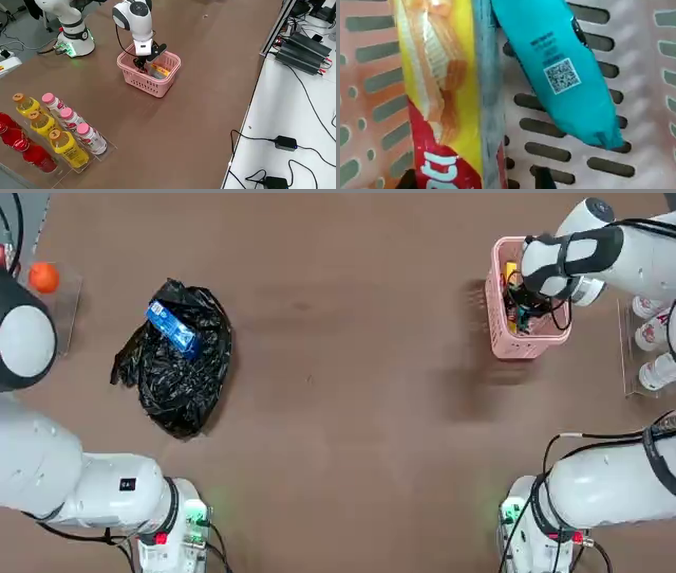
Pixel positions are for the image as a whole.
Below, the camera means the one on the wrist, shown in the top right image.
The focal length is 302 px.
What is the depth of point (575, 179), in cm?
21.6
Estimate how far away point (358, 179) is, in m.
0.140
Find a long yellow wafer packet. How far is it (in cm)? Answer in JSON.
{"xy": [441, 79], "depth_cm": 11.4}
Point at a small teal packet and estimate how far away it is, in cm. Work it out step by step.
Pixel: (554, 60)
Endpoints: (515, 58), (578, 26)
Size in the image = √((578 − 515)² + (58 − 26)²) = 71 px
Actual size ≈ 3.6 cm
Distance = focal length × actual size / size in the image = 302 × 3.6 / 71 = 15.3 cm
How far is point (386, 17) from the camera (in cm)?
18.7
